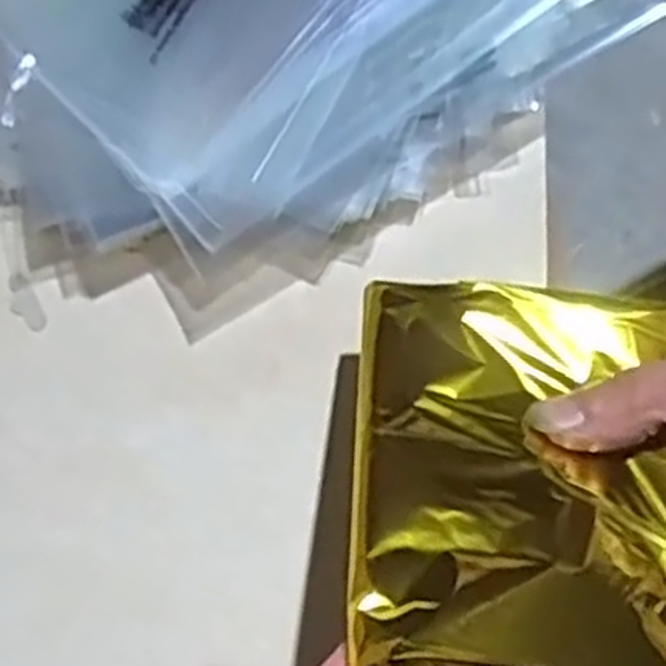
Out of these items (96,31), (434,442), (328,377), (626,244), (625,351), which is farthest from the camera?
(626,244)

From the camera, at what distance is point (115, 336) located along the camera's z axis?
1.298 feet

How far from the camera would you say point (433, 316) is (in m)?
0.329

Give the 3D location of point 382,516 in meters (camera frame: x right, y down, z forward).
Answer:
(0.014, 0.050, 0.276)

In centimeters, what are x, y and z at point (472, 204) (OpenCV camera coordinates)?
(5.4, -5.0, 39.4)

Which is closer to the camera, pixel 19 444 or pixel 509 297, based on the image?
pixel 509 297

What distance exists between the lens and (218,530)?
1.158 feet

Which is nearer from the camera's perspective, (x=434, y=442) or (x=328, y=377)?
(x=434, y=442)

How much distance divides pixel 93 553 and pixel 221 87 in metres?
0.178

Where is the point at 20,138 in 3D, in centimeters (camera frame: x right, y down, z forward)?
(-12.1, -7.6, 41.9)

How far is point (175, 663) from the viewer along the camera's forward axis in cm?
33.8

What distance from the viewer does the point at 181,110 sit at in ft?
1.304

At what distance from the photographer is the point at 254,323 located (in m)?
0.387

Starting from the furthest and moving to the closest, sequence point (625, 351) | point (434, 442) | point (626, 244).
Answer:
point (626, 244) > point (625, 351) > point (434, 442)

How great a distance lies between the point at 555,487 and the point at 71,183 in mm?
218

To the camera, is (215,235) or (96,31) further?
(96,31)

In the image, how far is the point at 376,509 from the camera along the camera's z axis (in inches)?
10.92

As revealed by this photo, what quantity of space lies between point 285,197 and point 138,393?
0.089 meters

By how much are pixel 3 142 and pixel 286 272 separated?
0.127 meters

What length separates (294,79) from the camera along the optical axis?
0.394 meters

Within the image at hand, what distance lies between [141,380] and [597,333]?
166 millimetres

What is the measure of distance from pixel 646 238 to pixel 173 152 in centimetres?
101.3

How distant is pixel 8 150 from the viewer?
0.423 metres
